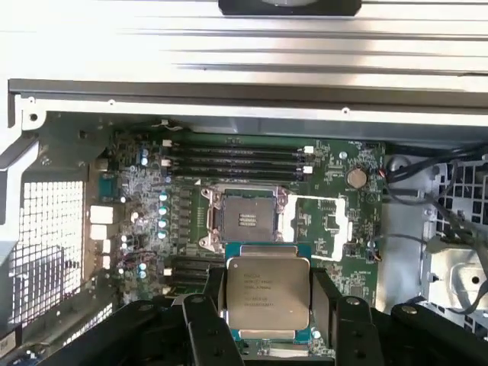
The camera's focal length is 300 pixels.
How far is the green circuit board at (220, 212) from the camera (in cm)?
32.6
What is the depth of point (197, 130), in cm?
32.5
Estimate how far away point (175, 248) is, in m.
0.332
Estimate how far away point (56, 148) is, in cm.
21.9
